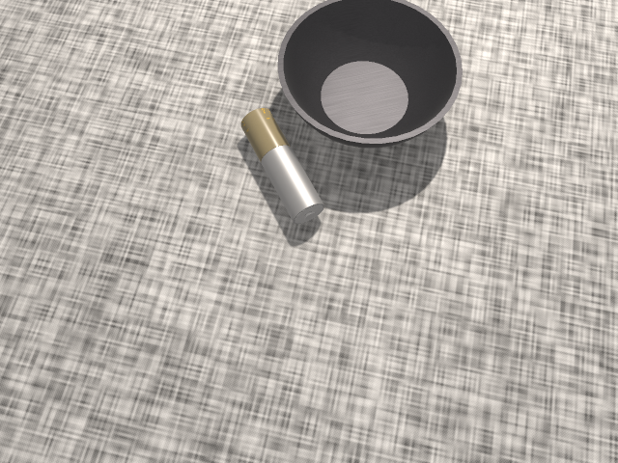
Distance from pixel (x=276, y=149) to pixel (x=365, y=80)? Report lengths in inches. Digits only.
3.0
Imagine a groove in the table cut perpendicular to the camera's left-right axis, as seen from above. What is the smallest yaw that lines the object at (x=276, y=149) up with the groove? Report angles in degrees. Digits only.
28
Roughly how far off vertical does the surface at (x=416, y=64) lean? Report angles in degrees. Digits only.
43
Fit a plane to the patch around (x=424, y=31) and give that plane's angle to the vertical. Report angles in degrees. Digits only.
22
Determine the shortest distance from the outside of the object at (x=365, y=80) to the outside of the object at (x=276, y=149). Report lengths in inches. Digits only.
0.5
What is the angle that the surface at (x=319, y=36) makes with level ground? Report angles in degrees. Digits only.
59
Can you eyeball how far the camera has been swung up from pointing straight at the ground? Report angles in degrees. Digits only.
22
